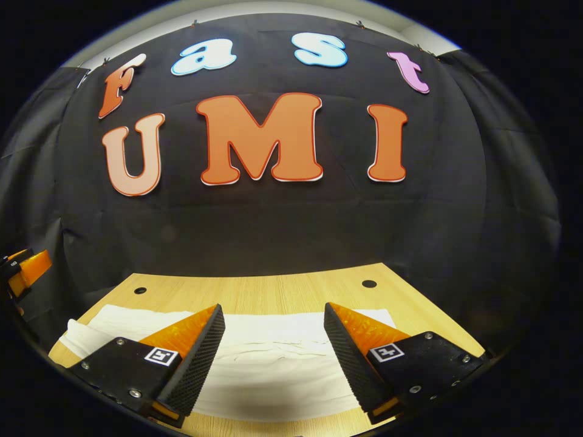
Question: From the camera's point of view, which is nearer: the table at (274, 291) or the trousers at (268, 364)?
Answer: trousers

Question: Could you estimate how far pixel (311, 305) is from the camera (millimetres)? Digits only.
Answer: 514

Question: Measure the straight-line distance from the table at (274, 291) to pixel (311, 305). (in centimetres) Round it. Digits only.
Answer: 14

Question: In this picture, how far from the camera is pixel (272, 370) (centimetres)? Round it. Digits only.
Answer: 26

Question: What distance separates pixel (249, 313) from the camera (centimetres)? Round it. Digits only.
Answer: 47

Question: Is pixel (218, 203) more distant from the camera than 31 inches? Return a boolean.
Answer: false

